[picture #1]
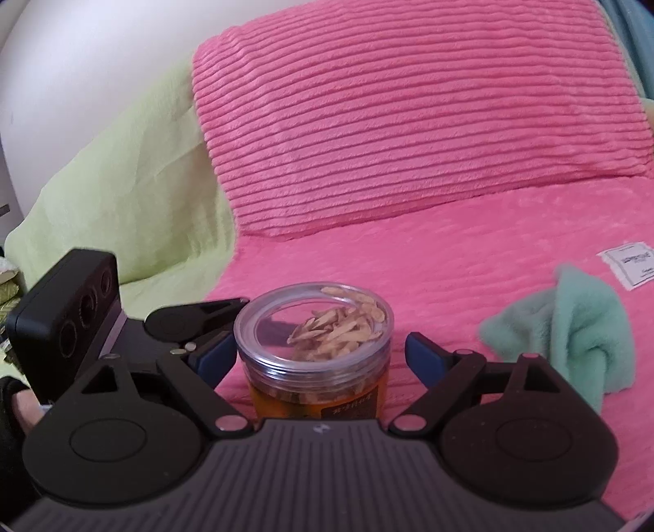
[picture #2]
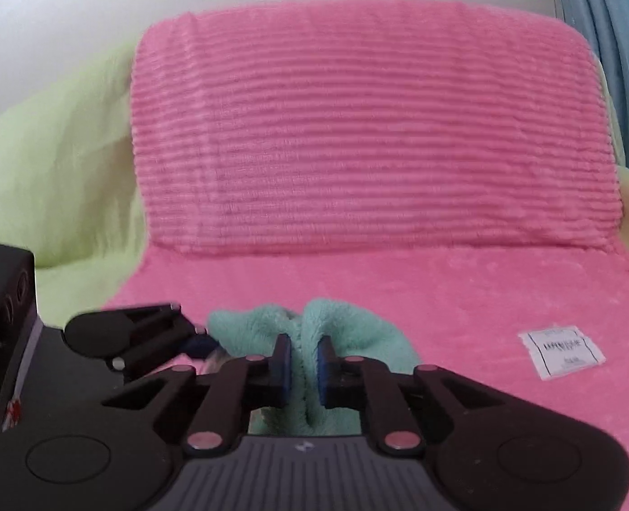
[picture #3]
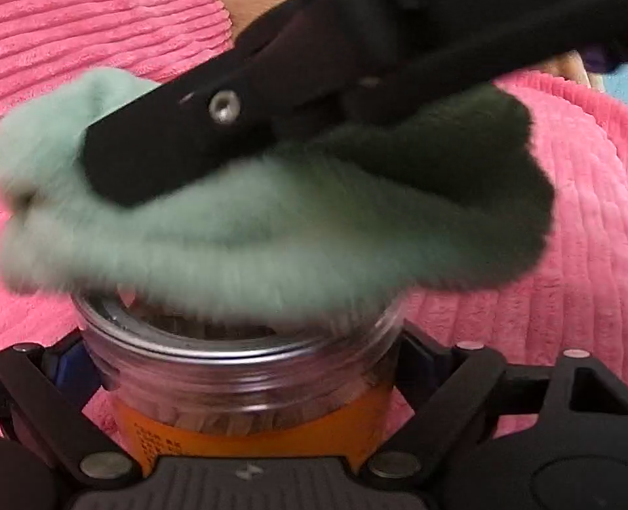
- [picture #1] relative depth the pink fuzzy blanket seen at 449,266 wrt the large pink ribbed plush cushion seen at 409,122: -9.5 cm
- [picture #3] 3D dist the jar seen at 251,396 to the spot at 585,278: 20.3 cm
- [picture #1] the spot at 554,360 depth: 10.6 cm
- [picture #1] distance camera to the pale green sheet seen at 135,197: 56.4 cm
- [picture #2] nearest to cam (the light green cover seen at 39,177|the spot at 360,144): The spot at 360,144
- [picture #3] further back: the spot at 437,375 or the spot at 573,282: The spot at 573,282
